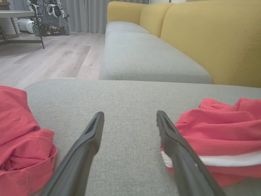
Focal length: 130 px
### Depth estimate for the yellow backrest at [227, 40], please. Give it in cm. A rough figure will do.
64 centimetres

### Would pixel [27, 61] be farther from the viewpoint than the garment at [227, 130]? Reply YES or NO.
YES

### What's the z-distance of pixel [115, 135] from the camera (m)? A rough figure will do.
0.23 metres

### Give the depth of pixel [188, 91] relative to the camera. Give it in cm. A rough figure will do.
39 centimetres

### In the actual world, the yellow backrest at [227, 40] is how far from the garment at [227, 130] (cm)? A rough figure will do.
67 centimetres

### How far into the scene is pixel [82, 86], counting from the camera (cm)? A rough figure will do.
39 centimetres

